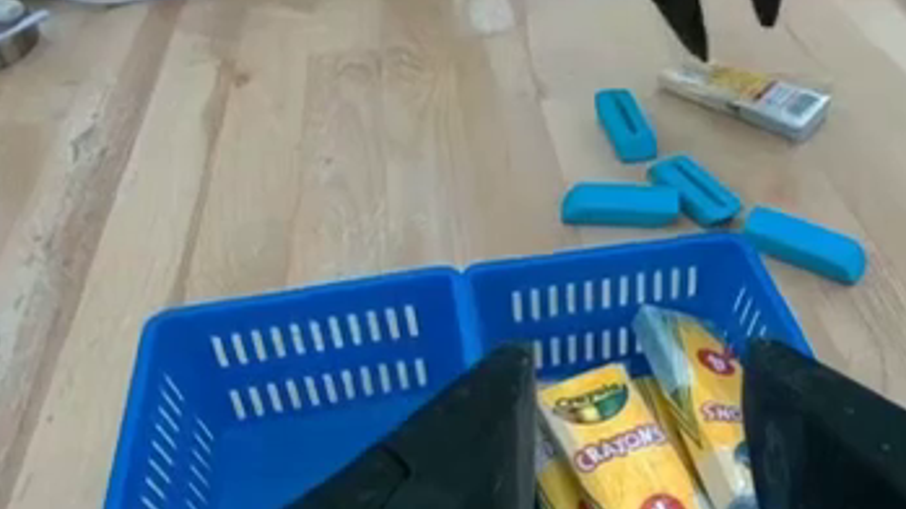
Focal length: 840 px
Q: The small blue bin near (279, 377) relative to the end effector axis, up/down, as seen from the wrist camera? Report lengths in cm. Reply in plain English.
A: Looks like 11.2 cm down.
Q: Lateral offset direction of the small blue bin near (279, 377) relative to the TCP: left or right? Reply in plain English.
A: Pretty sure it's left.
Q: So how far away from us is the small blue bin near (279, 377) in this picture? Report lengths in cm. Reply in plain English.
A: Maybe 32.3 cm.
